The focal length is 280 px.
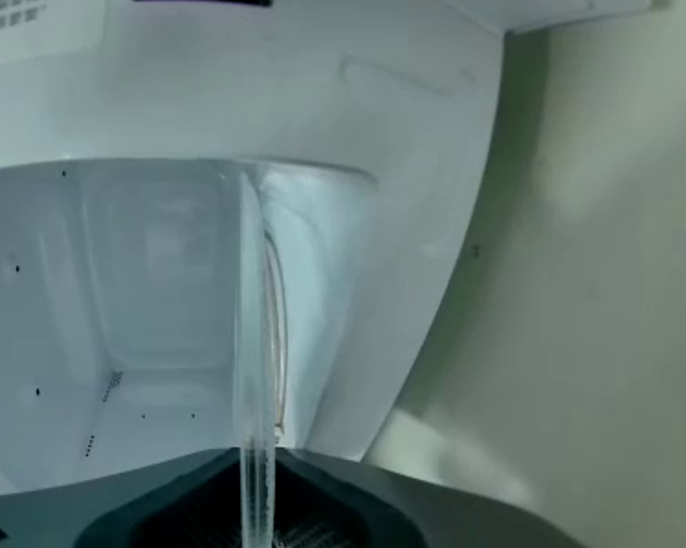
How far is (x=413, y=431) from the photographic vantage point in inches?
5.10

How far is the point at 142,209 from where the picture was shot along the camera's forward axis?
0.21 metres

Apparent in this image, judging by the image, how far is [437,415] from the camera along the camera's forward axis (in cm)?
11.9

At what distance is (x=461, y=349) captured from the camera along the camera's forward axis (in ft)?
0.37

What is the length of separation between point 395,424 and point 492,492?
6.3cm

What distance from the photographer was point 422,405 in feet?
0.42

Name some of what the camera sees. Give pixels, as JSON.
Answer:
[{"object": "plate", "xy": [254, 398]}]

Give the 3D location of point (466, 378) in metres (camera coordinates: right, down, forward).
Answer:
(0.052, 0.041, 0.109)

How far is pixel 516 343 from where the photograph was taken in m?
0.09

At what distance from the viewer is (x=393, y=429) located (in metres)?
0.14

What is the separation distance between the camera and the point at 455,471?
4.07 inches

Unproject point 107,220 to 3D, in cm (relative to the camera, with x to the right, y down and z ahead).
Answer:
(-21.5, -6.0, 19.8)
